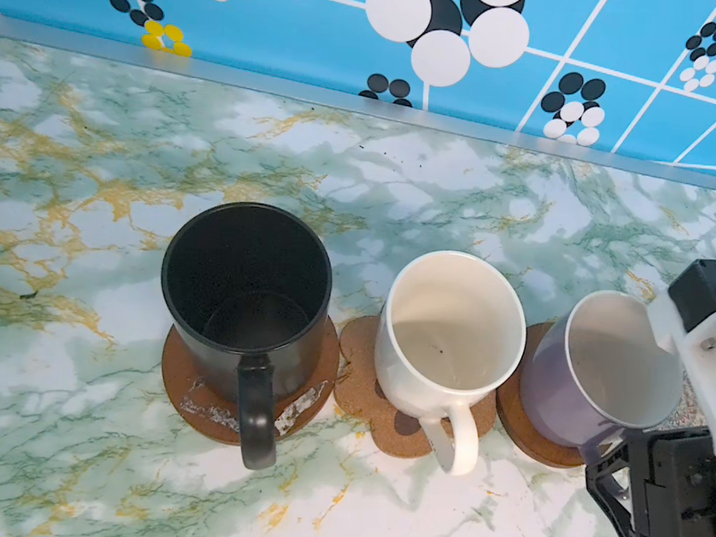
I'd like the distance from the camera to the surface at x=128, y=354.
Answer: 353 mm.
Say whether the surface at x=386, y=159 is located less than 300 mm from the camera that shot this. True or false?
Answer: False.
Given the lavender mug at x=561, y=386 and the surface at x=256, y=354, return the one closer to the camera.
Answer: The surface at x=256, y=354.
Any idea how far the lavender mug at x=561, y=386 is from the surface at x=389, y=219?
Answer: 204 mm.
